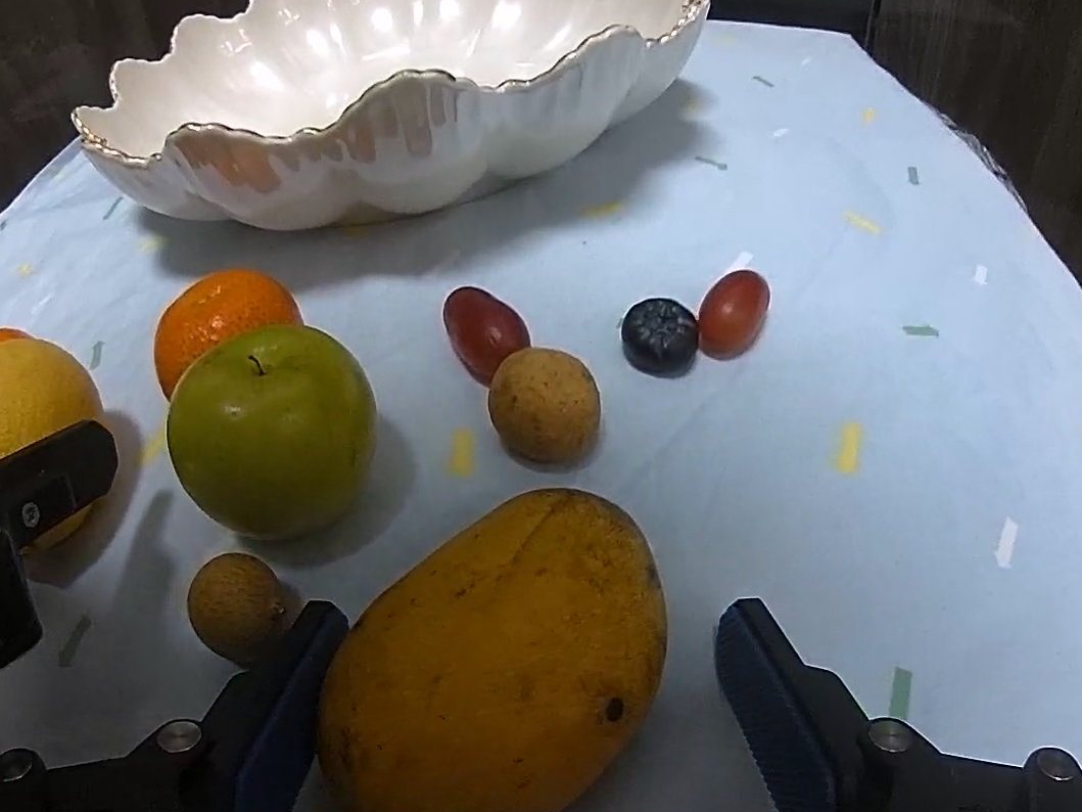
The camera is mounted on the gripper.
Judging by the image, how wide do you think the blueberry is (meters)?
Answer:
0.020 m
how far is the citrus at column 11, row 400 from the light blue tablecloth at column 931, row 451 in real life
[meters]
Answer:
0.236 m
From where the camera stands, is the citrus or the mango closer?
Answer:
The mango
